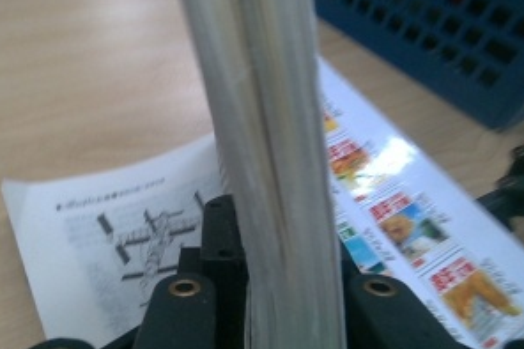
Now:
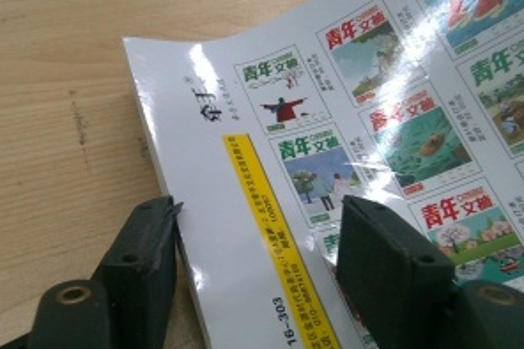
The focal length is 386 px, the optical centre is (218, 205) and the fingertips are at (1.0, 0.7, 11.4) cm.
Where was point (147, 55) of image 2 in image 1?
[24, 198]
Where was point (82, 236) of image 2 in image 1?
out of view
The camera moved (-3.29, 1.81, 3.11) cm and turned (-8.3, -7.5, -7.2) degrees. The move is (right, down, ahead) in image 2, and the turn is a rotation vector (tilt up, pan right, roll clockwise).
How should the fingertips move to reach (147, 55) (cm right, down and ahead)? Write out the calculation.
Match in image 1: (24, 198)
Lens distortion: small
Corrected for the turn = (24, 198) rotated by (8.3, 7.5, 7.2) degrees = (87, 123)
Disparity in y = 123 - 55 = 68 px
Pixels from centre = 123 - 205 = -82 px
Depth = (focal length * move down - pixels from centre * move ahead) / disparity = (386 * 1.81 - (-82) * 3.11) / 68 = (698.66 - (-255.02)) / 68 = 953.68 / 68 = 14.0 cm
Right of the camera = (x - centre x) * depth / focal length = (147 - 218) * 14.0 / 386 = -2.6 cm
Down from the camera = (y - centre y) * depth / focal length = (55 - 205) * 14.0 / 386 = -5.4 cm
From the fingertips = (right, down, depth) - fingertips = (-2.6, -5.4, 14.0) - (1.0, 0.7, 11.4) = (-3.6, -6.1, 2.6) cm
Is that point where the fingertips would close? no
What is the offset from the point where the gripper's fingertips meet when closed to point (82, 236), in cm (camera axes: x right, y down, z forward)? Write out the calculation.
Match in image 1: out of view, so can't triangulate
Depth: about 12.7 cm
Right of the camera = (x - centre x) * depth / focal length = (82 - 218) * 12.7 / 386 = -4.5 cm
Down from the camera = (y - centre y) * depth / focal length = (236 - 205) * 12.7 / 386 = 1.0 cm
From the fingertips = (right, down, depth) - fingertips = (-4.5, 1.0, 12.7) - (1.0, 0.7, 11.4) = (-5.5, 0.3, 1.3) cm
Is that point where the fingertips would close? no
